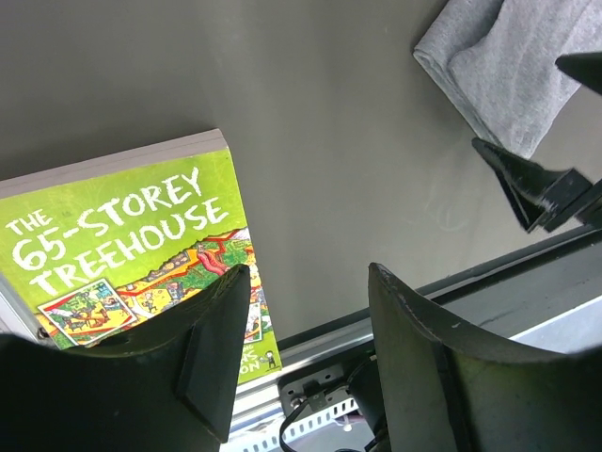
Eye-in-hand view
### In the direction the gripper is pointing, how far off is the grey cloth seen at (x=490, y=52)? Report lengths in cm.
about 16.4 cm

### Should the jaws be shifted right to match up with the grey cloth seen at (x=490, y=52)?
yes

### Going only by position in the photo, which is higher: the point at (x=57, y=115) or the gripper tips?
the point at (x=57, y=115)

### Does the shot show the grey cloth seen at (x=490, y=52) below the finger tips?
no

